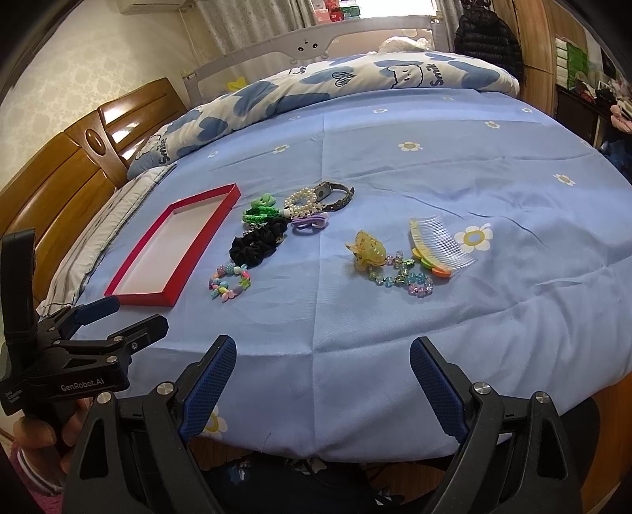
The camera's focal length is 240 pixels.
Query: Need the farther of the point at (126, 188) and the point at (173, 407) from the camera.
Result: the point at (126, 188)
Query: Find which of the point at (379, 178) and the point at (352, 283) lies farther from the camera.
Result: the point at (379, 178)
Query: Find the depth of the point at (524, 251).
Result: approx. 197 mm
Query: Is the distance from the camera to the point at (525, 278) smaller than the distance from the camera to the point at (273, 102)?
Result: yes
Query: How far would I have to move to get from the point at (273, 102) to the point at (173, 407) in a straight line?
Result: approx. 1060 mm
Query: What's the as-the-crow-flies distance from the point at (352, 283) to the point at (524, 251)?
Result: approx. 199 mm
Query: what is distance between the point at (126, 188) and the point at (379, 178)
Result: approx. 985 mm
